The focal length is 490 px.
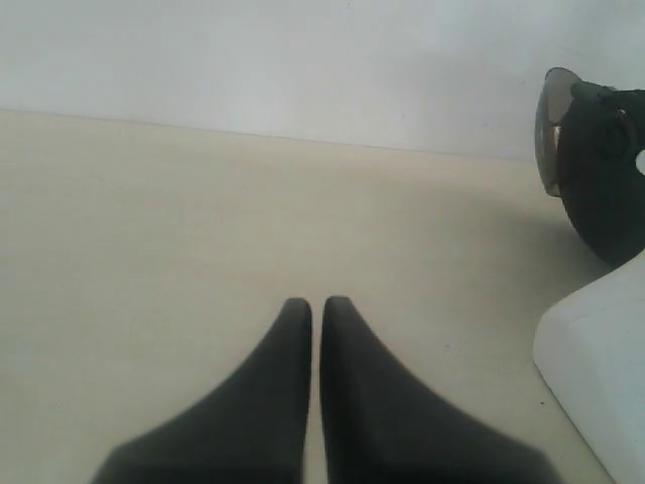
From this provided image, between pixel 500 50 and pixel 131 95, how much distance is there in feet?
1.522

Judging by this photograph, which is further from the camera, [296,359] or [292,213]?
[292,213]

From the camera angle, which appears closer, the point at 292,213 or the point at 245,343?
the point at 245,343

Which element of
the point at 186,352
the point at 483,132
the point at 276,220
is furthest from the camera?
the point at 483,132

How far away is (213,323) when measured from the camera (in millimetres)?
343

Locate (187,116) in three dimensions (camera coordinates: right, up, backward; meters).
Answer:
(-0.176, 0.137, -0.664)

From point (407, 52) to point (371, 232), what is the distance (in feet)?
0.849

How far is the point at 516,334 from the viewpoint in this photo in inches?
14.11

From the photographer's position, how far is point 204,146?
608mm

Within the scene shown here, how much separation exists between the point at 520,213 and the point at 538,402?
0.256 meters

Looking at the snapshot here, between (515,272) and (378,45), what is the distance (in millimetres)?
321

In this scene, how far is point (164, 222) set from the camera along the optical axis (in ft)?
1.472

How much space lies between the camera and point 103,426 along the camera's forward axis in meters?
0.270

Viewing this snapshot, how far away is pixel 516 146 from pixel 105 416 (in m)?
0.567

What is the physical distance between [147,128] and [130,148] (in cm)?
6.8

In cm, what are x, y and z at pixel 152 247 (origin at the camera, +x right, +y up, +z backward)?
(-13.9, -2.3, -41.3)

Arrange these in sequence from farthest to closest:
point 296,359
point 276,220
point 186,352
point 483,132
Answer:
1. point 483,132
2. point 276,220
3. point 186,352
4. point 296,359

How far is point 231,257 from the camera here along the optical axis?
41.0cm

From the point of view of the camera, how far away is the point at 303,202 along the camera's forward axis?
1.657 feet

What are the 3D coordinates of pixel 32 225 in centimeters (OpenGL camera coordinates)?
(-24.5, -0.5, -42.7)

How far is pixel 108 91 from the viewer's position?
65.1 centimetres

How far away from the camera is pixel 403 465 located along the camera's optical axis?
52mm
